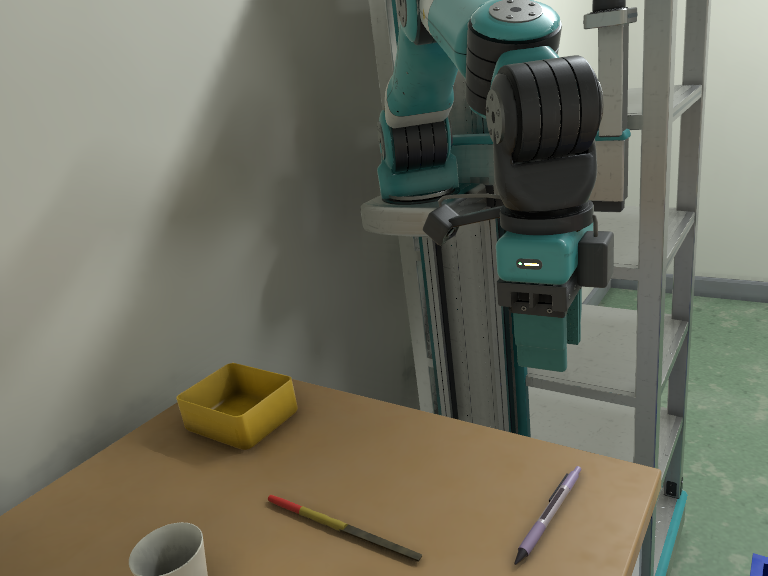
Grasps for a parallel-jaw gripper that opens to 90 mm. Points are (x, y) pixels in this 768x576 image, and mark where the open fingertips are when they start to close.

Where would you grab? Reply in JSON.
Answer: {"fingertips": [[330, 539], [348, 517]]}

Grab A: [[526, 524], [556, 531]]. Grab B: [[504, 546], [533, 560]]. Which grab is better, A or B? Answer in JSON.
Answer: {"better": "A", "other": "off_balance"}

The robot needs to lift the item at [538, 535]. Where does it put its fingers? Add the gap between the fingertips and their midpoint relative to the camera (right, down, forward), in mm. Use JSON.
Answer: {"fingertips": [[534, 509], [566, 521]], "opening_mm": 31, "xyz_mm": [156, 214, 576]}

